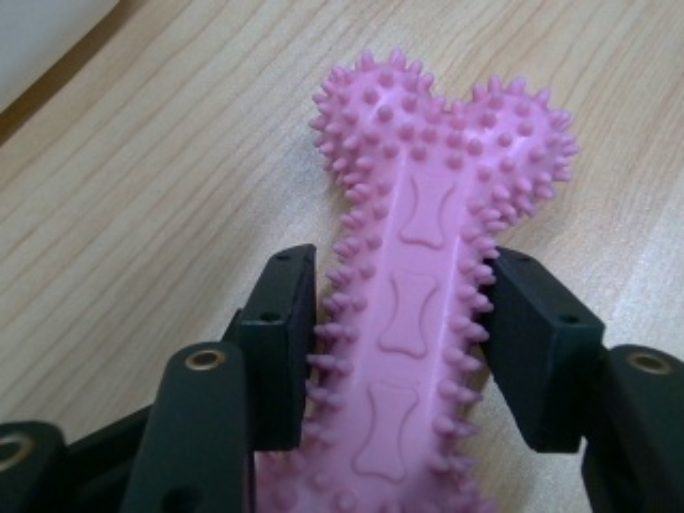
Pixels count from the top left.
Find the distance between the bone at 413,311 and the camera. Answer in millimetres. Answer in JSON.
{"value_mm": 80}
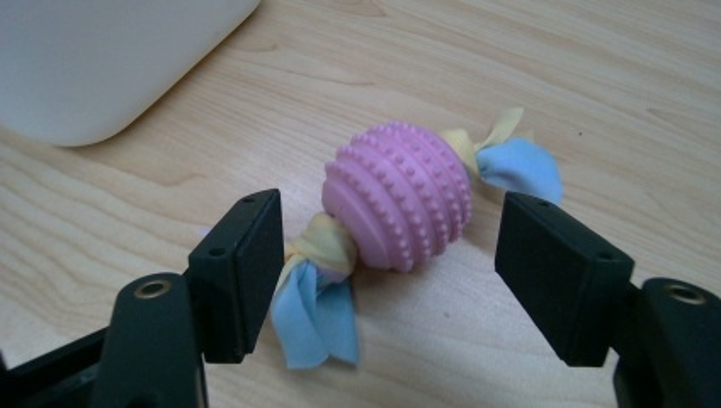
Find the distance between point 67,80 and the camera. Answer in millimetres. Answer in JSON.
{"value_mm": 151}
